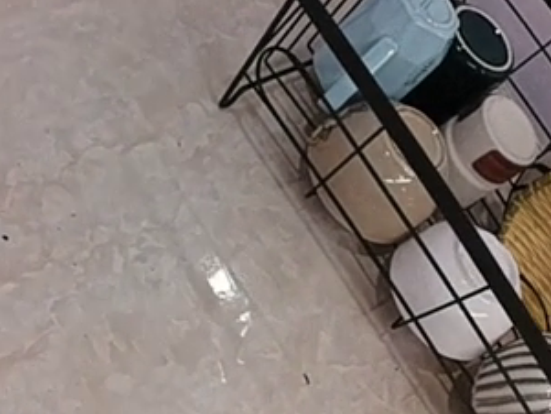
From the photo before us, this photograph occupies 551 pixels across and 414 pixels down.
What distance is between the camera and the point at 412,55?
0.478 metres

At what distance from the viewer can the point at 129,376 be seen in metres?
0.388

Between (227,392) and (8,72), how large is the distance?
10.78 inches

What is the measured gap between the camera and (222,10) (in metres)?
0.558

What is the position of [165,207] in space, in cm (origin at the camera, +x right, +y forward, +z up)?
(-7.7, 45.0, -0.1)

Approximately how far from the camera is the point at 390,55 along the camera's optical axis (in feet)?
1.564

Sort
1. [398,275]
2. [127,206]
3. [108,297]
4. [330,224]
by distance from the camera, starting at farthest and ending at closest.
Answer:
1. [330,224]
2. [398,275]
3. [127,206]
4. [108,297]

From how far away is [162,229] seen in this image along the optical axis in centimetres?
44.2

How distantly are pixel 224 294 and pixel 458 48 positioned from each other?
0.279 metres

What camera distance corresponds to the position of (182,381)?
1.322 feet

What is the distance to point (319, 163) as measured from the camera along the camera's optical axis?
0.480 m

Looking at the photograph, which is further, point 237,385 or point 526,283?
point 526,283

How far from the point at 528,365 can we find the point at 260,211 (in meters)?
0.226

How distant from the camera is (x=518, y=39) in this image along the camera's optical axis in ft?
2.170

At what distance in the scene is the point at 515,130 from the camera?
505 millimetres

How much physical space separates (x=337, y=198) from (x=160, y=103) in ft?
0.500

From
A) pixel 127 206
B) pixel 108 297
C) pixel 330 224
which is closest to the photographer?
pixel 108 297

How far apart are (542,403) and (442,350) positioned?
86mm

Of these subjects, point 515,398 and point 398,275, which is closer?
point 515,398

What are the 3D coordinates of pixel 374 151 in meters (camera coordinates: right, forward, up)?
(0.070, 0.453, 0.039)

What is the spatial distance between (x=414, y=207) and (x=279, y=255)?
105 millimetres

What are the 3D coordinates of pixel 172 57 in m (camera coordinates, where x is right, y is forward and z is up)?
(-0.082, 0.508, 0.120)

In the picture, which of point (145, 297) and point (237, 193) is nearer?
point (145, 297)
